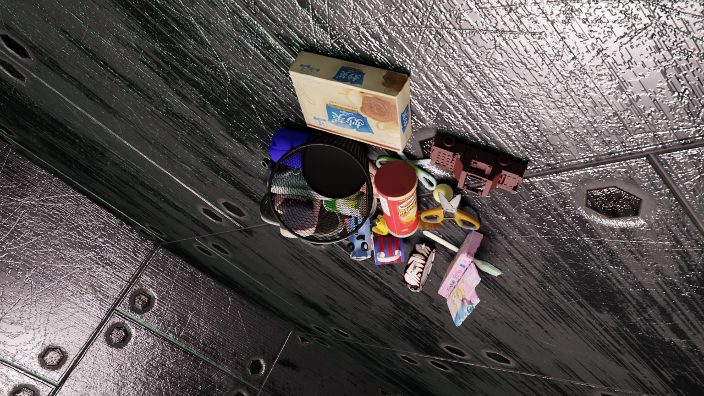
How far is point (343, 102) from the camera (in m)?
0.882
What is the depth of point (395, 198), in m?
1.042
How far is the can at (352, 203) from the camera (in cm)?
122.3
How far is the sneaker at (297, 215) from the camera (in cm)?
138.9
